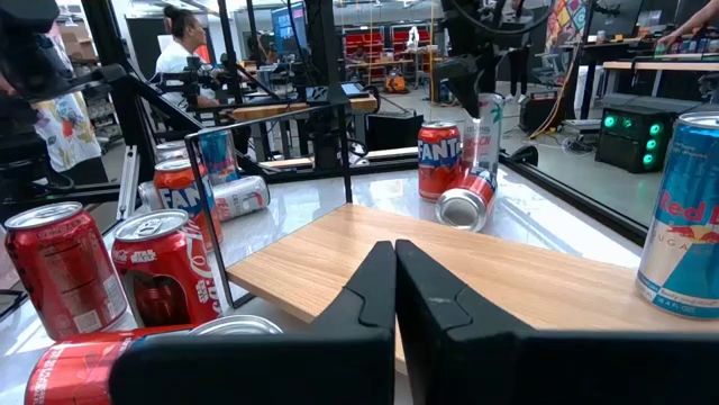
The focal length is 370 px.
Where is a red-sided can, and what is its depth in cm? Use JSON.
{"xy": [438, 138], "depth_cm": 56.1}
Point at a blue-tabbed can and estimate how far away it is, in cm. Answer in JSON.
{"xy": [677, 277], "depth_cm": 25.2}
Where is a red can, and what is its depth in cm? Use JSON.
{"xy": [158, 249], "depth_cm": 27.5}
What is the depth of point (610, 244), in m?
0.44
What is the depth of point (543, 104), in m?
3.70
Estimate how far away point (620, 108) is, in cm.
288.9
